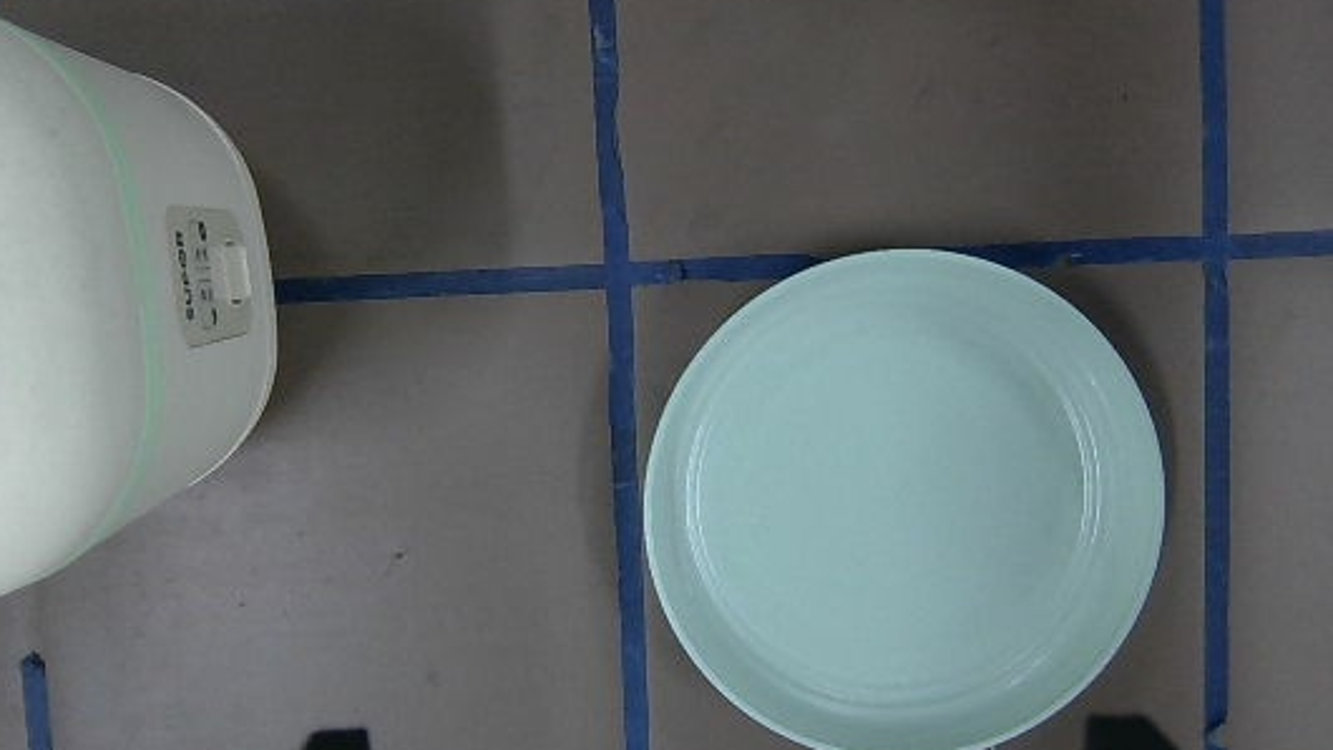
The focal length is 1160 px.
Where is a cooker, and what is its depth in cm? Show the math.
Position in the image: (1, 353)
Edges: (51, 41), (51, 575)
Apparent span = 575 - 41 = 534 px
Real span ≈ 14.5 cm
Distance = focal length * real span / apparent span = 1160 * 14.5 / 534 = 31.5 cm
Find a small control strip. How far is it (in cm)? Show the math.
Position in the image: (210, 283)
Edges: (204, 209), (223, 341)
Apparent span = sqrt((223 - 204)^2 + (341 - 209)^2) = 133 px
Real span ≈ 4.2 cm
Distance = focal length * real span / apparent span = 1160 * 4.2 / 133 = 36.6 cm
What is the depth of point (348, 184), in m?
0.46
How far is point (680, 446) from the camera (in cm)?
45.0
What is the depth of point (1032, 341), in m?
0.45
